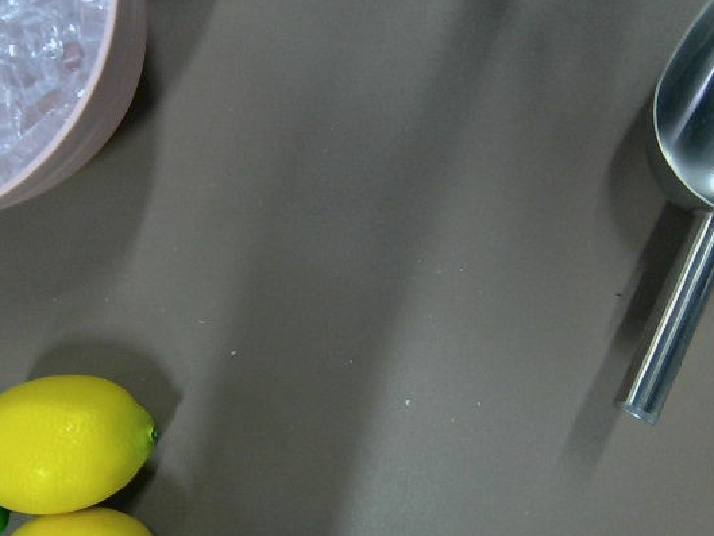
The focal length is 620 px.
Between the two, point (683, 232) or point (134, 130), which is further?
point (134, 130)

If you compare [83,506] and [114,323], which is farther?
[114,323]

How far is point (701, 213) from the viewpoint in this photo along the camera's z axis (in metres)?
0.28

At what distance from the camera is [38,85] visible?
0.30 metres

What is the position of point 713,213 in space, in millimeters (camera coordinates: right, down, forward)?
(155, -23, 269)

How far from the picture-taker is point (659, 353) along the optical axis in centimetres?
26.7

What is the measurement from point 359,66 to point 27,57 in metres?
0.16

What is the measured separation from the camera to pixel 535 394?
32.5 centimetres

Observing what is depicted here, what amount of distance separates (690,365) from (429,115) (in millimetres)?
185

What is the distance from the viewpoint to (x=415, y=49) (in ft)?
1.07

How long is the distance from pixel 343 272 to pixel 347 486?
11.6cm

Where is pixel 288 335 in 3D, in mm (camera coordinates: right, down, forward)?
(-37, 37, 340)

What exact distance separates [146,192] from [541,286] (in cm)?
22.0

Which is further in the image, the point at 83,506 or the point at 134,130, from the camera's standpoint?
the point at 134,130

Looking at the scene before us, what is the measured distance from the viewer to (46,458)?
294mm

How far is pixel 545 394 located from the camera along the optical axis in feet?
1.07

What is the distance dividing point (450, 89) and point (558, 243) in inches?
3.86

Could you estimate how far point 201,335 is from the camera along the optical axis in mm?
346

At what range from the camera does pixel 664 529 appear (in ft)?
1.05

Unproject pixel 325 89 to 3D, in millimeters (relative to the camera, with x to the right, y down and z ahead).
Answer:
(-17, -95, 333)

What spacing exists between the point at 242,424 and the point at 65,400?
9.1 cm
